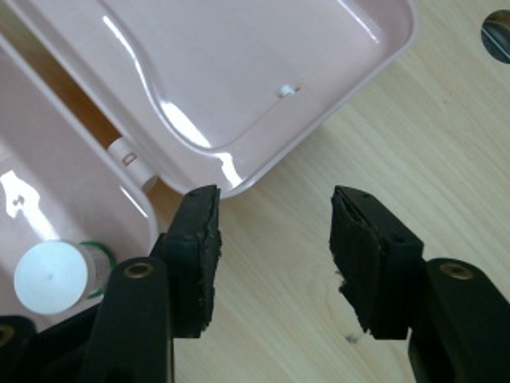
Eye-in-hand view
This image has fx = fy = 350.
**After a horizontal flip of the image, would the lid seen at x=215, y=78 sit on the right side of the white round cap seen at x=54, y=272?**
No.

**If you stood behind the lens, would the white round cap seen at x=54, y=272 be on your right compared to the lid?**
No.

**If rows were numbered upward starting from the bottom edge, which of the white round cap seen at x=54, y=272 or the lid would be in a lower-numbered row?**
The white round cap.

